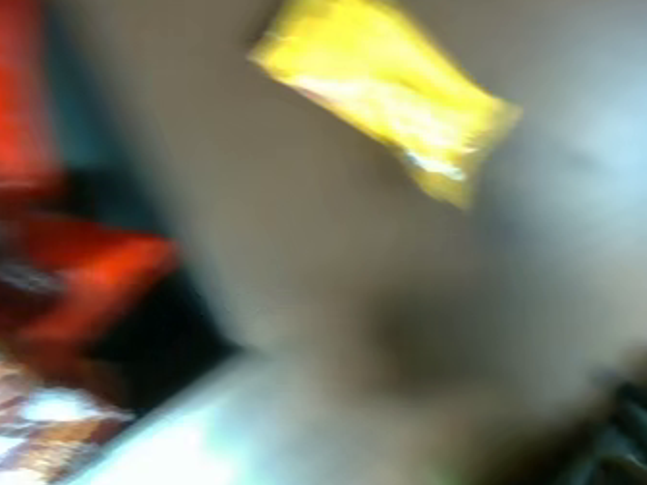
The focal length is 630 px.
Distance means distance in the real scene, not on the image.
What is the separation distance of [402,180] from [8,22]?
214 mm

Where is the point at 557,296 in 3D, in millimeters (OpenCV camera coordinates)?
(161, 38, 445)

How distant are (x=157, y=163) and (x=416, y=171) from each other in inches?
5.86

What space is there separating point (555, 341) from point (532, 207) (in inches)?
4.12

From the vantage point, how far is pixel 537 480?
455mm

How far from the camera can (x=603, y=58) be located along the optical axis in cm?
42.4

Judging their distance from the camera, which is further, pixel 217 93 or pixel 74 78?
pixel 217 93

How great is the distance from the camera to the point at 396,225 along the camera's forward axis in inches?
14.11

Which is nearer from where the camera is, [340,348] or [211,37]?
[211,37]

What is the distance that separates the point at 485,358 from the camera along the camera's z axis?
41.9cm

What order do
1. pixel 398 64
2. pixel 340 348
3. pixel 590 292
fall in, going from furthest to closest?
pixel 590 292 > pixel 340 348 > pixel 398 64

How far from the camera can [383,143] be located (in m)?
0.343

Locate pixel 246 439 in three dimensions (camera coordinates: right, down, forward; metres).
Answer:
(-0.042, 0.106, 0.332)

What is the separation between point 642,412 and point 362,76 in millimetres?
219

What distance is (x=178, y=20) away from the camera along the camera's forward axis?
271 millimetres

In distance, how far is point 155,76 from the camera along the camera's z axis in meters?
0.270

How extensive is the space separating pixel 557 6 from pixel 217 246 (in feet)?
0.844

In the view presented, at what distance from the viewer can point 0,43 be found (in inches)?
8.20

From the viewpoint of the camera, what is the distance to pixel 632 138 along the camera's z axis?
45.6 centimetres

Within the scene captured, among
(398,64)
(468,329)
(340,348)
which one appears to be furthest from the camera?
(468,329)

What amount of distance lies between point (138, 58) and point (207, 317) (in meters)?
0.122

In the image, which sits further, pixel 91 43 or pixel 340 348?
pixel 340 348

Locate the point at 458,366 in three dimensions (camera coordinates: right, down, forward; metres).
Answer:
(0.086, 0.080, 0.407)
